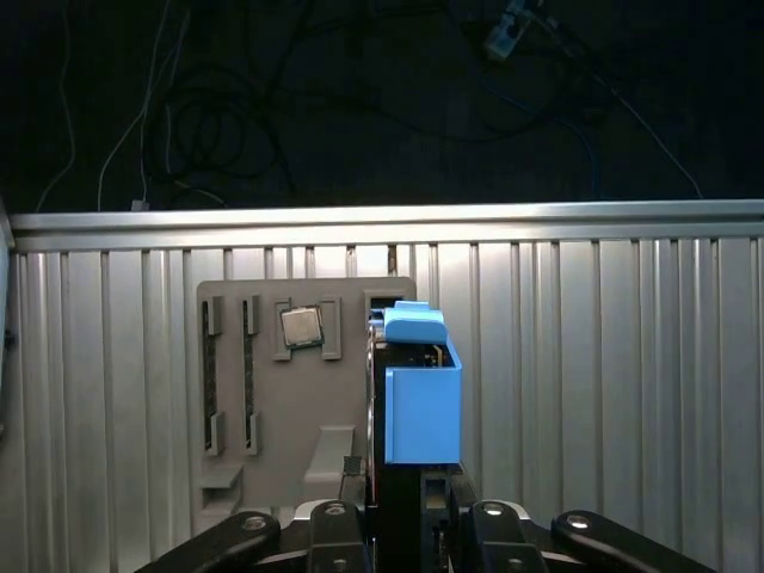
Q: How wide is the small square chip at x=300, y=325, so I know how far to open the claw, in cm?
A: Roughly 3.5 cm.
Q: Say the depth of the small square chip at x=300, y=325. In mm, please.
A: 436 mm.
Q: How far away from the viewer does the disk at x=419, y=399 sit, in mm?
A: 118 mm from the camera.
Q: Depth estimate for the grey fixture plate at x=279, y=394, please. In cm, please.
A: 44.7 cm, roughly.
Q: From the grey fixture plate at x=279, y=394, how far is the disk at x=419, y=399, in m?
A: roughly 0.353 m
